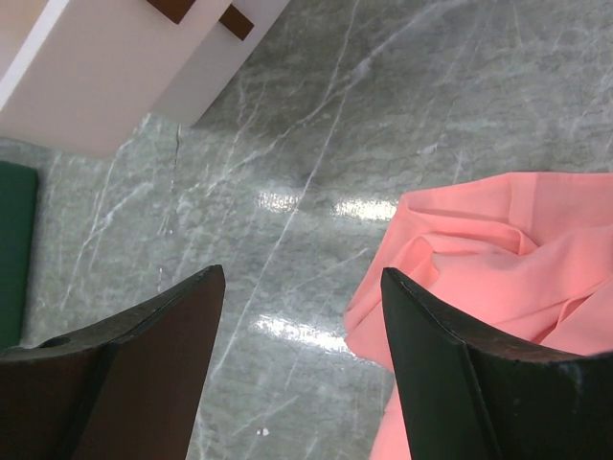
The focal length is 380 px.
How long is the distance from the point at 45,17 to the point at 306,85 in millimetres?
231

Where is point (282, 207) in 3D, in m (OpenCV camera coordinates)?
(-0.032, -0.021, 0.380)

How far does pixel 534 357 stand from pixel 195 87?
1.373 ft

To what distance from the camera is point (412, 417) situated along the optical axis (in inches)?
4.03

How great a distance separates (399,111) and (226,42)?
19.5cm

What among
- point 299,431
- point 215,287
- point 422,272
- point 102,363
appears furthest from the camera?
point 299,431

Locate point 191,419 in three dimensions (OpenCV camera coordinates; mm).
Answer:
(-37, 58, 113)

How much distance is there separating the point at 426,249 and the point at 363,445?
17.8cm

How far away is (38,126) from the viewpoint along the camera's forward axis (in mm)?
226

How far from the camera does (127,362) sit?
76 millimetres

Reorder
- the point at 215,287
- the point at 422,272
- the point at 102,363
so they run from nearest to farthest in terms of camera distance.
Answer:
the point at 102,363 < the point at 215,287 < the point at 422,272

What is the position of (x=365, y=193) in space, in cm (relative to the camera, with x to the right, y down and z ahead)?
(4.6, -3.1, 34.0)

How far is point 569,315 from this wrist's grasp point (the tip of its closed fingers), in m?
0.175

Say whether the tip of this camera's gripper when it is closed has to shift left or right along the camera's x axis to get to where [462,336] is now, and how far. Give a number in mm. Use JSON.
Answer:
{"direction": "right", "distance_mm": 37}

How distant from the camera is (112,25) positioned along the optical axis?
0.669 ft

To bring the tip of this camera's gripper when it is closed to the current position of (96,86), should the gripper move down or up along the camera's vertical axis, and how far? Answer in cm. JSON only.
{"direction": "up", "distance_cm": 10.4}

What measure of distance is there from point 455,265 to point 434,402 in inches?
7.09

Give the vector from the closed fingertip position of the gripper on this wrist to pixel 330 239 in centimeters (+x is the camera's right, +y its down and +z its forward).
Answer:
(2.1, -0.8, 20.3)

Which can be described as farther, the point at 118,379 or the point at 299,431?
the point at 299,431

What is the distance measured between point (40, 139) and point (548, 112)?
352mm

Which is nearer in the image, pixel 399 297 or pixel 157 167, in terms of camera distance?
pixel 399 297

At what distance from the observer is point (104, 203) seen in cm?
51.3

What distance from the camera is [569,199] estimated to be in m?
0.262

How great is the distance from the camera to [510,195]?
0.279 metres

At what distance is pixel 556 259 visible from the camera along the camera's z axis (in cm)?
23.8

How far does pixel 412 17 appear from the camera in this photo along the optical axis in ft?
1.091
